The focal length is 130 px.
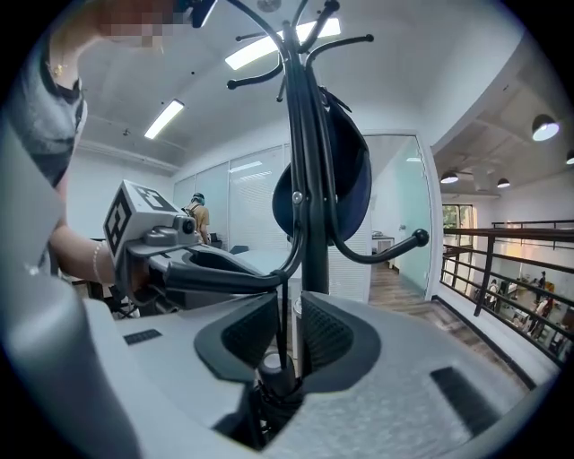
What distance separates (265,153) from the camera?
2038 millimetres

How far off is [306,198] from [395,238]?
122.95 inches

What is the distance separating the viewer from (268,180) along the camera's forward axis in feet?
6.568

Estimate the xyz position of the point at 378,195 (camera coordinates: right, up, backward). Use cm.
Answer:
(214.9, 72.3, -286.8)

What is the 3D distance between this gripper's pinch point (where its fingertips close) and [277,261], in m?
1.210

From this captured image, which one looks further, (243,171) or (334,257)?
(243,171)

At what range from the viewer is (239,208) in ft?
7.121

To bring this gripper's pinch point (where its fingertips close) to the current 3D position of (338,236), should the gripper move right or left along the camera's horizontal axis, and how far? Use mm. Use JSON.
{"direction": "right", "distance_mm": 61}

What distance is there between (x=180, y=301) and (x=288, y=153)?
215.2 centimetres

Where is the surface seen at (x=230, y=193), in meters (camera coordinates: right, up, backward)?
(-1.064, 0.583, -2.252)

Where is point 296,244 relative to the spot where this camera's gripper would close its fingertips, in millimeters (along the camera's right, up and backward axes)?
(13, 35, -23)

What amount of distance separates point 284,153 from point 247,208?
103.7 centimetres

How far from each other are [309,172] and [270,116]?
2727 millimetres

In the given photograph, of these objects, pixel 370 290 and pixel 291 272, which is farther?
pixel 370 290

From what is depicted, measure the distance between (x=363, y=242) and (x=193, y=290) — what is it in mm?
1808

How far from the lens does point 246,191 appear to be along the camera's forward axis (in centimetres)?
213.7

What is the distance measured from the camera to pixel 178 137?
2458mm

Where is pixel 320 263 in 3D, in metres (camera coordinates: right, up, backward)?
(0.033, -0.040, -0.138)

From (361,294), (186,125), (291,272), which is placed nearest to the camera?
(291,272)

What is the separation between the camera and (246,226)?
212.1 cm

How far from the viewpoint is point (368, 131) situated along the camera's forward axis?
1511 millimetres

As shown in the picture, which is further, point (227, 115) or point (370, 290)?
point (227, 115)

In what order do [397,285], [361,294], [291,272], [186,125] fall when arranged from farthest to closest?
[186,125]
[397,285]
[361,294]
[291,272]

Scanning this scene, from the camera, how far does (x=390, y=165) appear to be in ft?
6.994

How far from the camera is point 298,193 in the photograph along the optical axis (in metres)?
0.131

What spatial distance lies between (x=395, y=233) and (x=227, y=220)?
10.773 feet

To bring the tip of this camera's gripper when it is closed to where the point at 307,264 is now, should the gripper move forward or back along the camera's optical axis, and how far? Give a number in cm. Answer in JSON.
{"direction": "forward", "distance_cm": 3.2}
